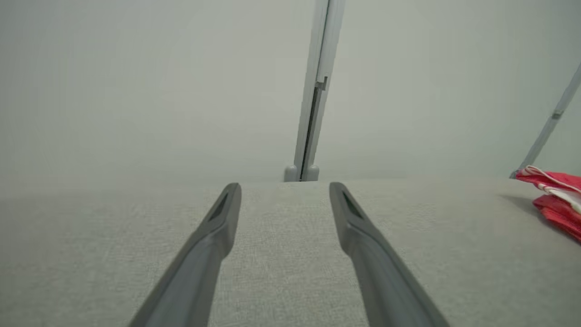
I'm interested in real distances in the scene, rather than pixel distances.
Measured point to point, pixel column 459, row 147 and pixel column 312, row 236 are 34.4 in apart.
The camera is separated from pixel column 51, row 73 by 17.2 in.
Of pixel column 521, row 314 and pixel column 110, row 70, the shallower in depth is pixel column 521, row 314.
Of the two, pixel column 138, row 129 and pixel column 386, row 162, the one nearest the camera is pixel column 138, row 129.
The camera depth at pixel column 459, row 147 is 33.0 in.
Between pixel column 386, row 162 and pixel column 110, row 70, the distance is 32.3 in.
